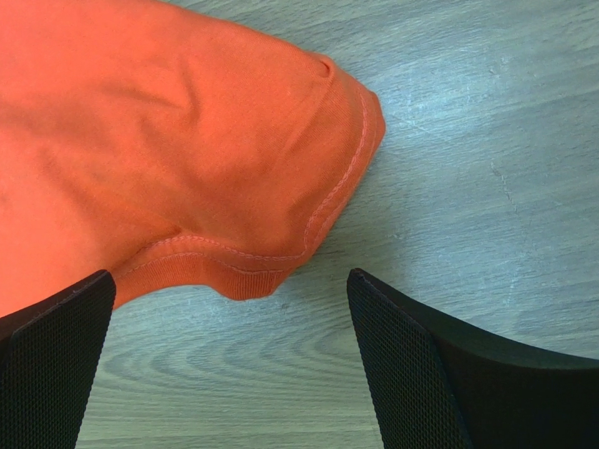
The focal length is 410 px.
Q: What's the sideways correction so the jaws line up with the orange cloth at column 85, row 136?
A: 6.4cm left.
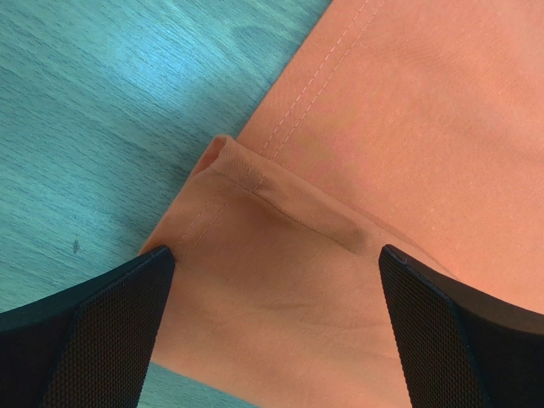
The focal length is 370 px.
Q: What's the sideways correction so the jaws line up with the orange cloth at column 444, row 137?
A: 7.9cm right.
